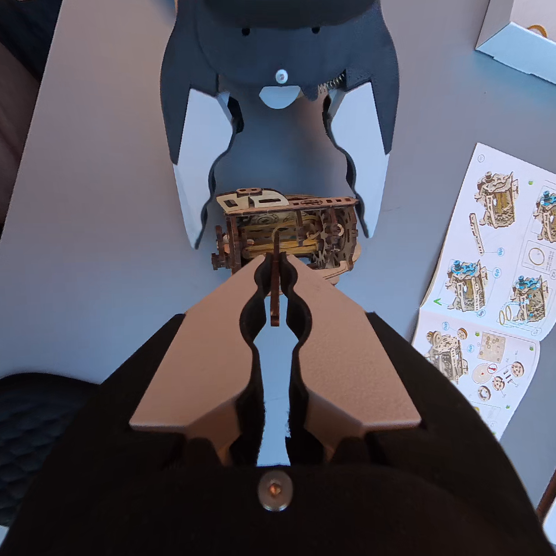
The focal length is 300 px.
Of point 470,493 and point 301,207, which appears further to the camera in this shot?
point 301,207

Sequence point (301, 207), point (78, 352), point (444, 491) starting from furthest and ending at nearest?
point (78, 352) → point (301, 207) → point (444, 491)

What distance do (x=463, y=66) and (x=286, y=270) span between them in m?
0.266

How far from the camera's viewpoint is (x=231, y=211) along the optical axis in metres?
0.175

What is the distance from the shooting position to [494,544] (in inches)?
1.71

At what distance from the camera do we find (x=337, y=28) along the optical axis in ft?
0.434

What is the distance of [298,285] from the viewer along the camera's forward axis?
108 mm

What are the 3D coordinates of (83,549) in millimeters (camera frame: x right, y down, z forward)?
(-28, 40, 44)

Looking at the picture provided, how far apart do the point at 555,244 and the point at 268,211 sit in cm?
29.6

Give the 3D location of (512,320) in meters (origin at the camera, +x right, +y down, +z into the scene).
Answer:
(0.228, 0.042, 0.291)

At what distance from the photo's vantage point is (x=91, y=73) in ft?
0.708

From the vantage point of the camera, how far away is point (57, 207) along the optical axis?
0.225 metres

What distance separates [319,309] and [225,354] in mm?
33

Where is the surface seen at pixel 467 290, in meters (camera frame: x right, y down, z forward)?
(0.176, 0.012, 0.278)

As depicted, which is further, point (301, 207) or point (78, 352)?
point (78, 352)

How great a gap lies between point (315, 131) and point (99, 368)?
26.2cm

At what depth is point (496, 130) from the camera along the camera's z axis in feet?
0.871

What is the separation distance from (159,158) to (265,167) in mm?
81

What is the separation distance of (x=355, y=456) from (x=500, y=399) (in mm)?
337

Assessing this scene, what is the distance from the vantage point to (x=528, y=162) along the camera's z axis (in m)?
0.274

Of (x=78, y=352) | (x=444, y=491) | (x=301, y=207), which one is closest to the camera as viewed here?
(x=444, y=491)

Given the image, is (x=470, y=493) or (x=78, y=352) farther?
(x=78, y=352)

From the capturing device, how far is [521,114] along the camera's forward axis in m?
0.266
